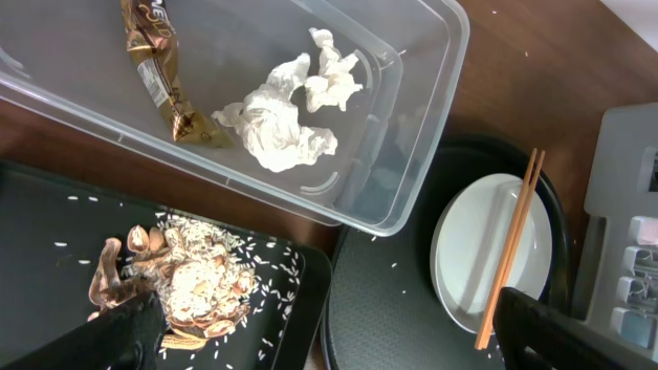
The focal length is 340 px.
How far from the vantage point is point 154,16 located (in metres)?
0.240

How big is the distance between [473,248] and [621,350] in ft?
1.186

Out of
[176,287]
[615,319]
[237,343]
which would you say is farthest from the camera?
[615,319]

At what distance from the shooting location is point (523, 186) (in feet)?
1.308

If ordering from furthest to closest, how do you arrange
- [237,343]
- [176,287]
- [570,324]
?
[237,343] → [176,287] → [570,324]

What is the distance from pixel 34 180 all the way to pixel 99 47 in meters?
0.107

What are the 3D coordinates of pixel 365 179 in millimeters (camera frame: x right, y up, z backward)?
(34, 5, -317)

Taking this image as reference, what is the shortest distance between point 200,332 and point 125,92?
198 millimetres

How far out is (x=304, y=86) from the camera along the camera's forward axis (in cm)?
29.3

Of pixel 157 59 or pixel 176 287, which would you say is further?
pixel 176 287

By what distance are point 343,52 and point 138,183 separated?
0.703ft

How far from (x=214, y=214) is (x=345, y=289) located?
0.146 metres

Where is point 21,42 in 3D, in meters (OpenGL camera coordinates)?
(-0.212, 0.098, -0.235)

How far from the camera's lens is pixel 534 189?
1.298ft

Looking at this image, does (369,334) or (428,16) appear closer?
(428,16)

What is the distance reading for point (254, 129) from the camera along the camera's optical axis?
0.855 feet

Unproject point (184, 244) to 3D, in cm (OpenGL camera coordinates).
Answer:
(-11.5, -4.8, -27.2)

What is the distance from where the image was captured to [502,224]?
16.48 inches

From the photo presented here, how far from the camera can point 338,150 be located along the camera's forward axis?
1.071ft

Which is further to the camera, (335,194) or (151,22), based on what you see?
(335,194)

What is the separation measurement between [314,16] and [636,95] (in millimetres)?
567

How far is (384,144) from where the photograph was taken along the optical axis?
1.061 feet

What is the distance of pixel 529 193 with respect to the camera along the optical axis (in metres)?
0.394
